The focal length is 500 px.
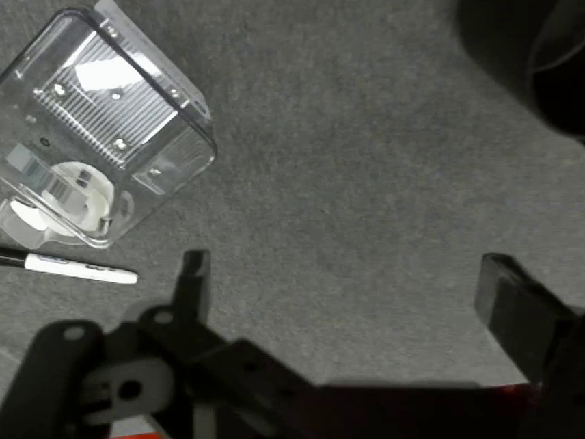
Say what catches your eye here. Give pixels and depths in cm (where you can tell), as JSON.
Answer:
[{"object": "clear case", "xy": [87, 122]}, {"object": "black-capped marker", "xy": [47, 263], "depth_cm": 37.1}]

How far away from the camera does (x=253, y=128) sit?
1.078 feet

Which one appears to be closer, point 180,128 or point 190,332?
point 190,332

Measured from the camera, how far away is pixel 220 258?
391mm

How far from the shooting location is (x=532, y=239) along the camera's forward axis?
15.74 inches

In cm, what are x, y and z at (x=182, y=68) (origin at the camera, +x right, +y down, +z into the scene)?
(-6.7, -9.3, 30.3)

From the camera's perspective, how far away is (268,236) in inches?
14.99

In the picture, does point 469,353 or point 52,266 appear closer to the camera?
point 52,266

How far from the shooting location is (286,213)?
36.9 centimetres

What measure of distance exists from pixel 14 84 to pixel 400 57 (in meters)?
0.239

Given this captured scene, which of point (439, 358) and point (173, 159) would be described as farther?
point (439, 358)

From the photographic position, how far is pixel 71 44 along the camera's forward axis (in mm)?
290

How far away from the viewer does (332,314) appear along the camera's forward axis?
43.3cm

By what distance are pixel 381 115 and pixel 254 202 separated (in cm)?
10.6

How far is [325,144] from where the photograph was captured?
1.115ft

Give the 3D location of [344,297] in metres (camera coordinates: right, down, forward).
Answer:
(0.043, 0.065, 0.423)

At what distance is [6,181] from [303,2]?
0.753 feet

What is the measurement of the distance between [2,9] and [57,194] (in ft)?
0.403
